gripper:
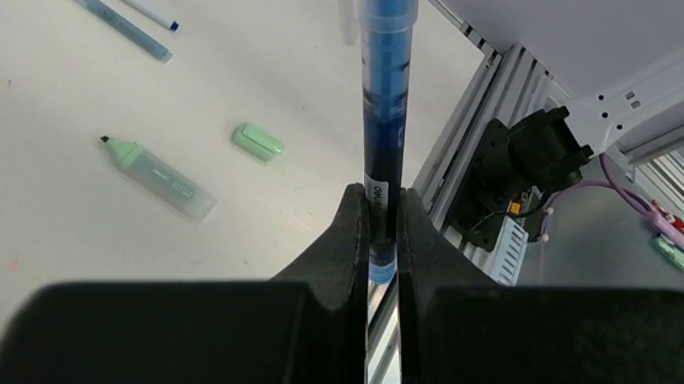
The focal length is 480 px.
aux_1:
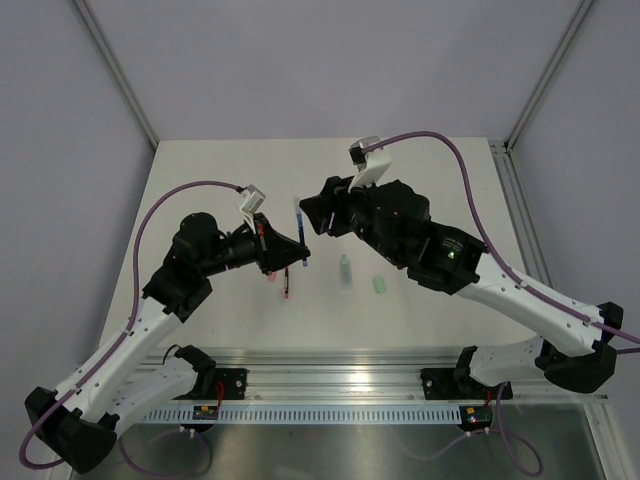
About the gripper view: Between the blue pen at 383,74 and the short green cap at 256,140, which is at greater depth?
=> short green cap
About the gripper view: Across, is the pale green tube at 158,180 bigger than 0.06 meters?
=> No
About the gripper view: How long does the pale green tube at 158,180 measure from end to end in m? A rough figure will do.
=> 0.10
